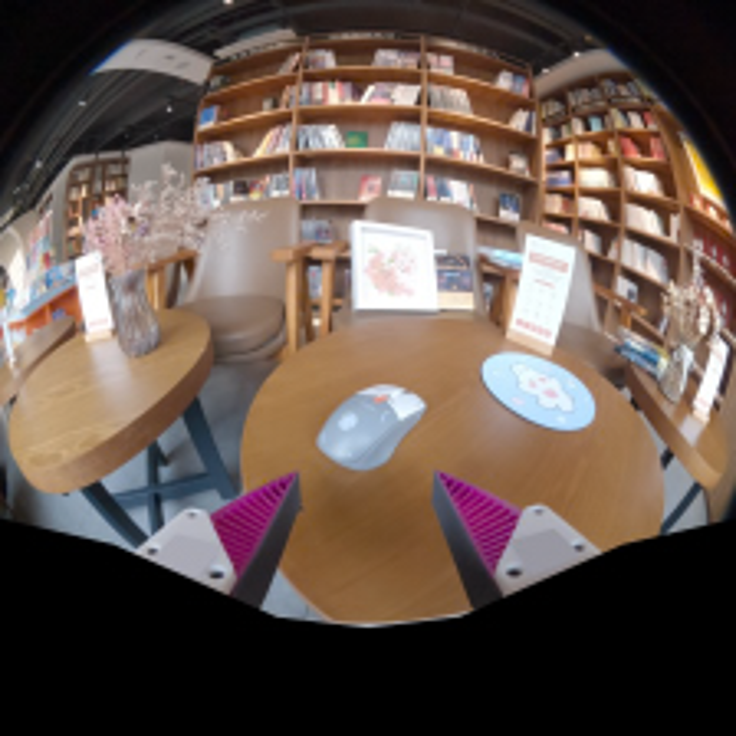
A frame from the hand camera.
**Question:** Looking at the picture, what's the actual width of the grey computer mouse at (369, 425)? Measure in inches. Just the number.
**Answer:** 2.4

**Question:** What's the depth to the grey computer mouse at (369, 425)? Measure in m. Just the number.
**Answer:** 0.254

